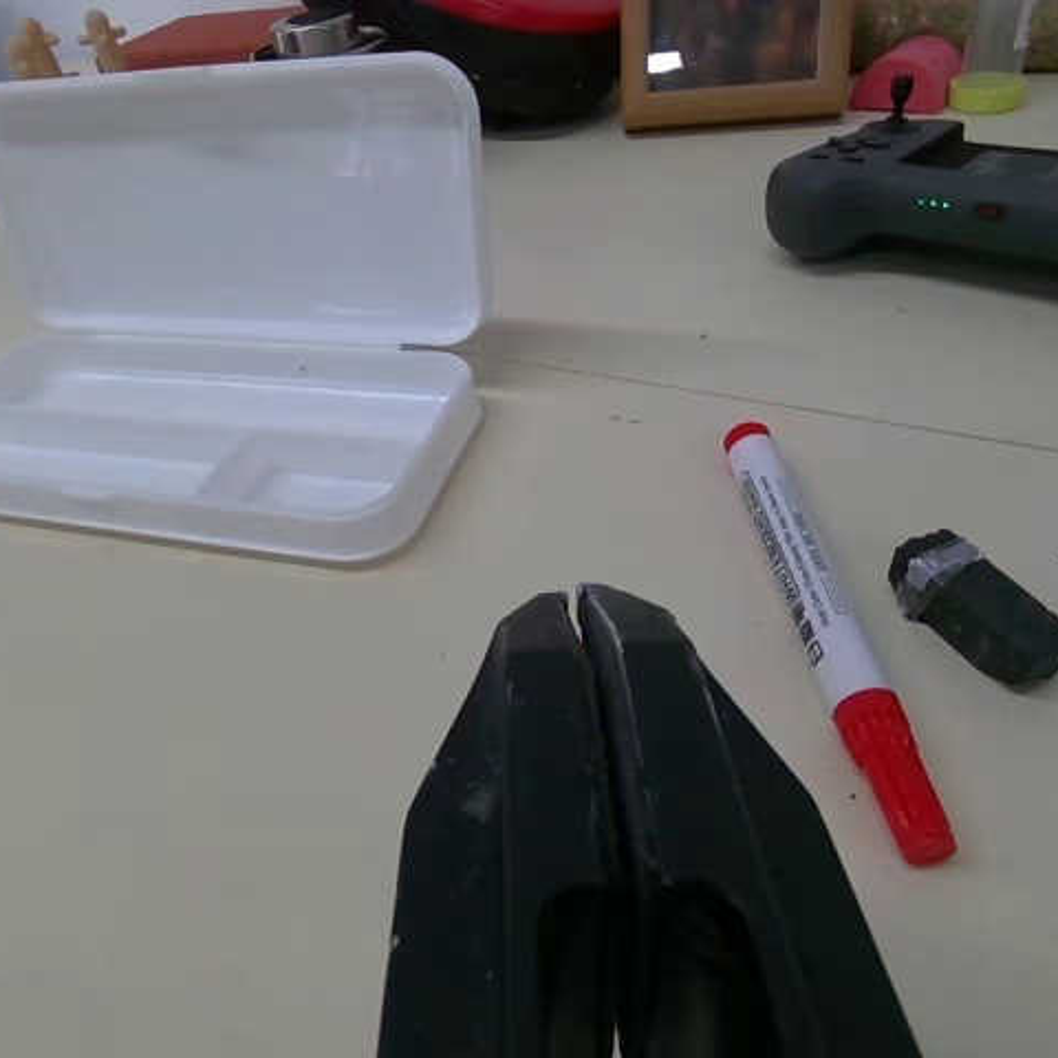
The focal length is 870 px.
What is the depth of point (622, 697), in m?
0.072
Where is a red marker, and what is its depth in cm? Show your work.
Position in the image: (832, 622)
Endpoints: (809, 657), (865, 632)
Size in the image = √((865 - 809)² + (657 - 632)²) = 61 px
Physical size ≈ 1.3 cm
Depth = focal length · physical size / size in the image = 870 · 1.3 / 61 = 18.5 cm
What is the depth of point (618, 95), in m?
0.535
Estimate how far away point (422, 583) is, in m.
0.224
